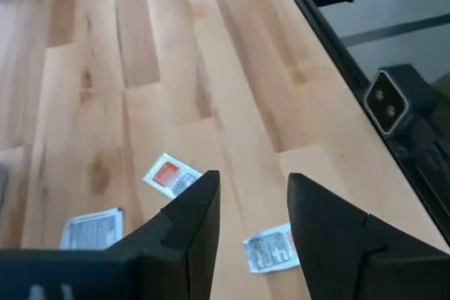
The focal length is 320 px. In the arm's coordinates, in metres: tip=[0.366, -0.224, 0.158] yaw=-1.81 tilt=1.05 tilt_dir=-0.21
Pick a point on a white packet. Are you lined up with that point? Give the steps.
White packet: at (270, 249)
Going straight down, the gripper lands at: (255, 298)
Offset right in the picture ≈ 0.013 m
Offset up in the picture ≈ 0.033 m
Picture right, in the arm's axes = (cos(yaw), sin(yaw)) = (cos(-1.81), sin(-1.81)) = (-0.237, -0.972)
Picture up, in the arm's axes = (-sin(yaw), cos(yaw)) = (0.972, -0.237)
Move = offset right × picture right + offset up × picture up = 0.013 × (-0.237, -0.972) + 0.033 × (0.972, -0.237) = (0.029, -0.020) m
New position = tip + move = (0.366, -0.224) + (0.029, -0.020) = (0.395, -0.244) m
Length of the move = √(0.029² + (-0.020)²) = 0.035 m
Lined up (within 0.02 m)? 0.035 ≥ 0.02, so no
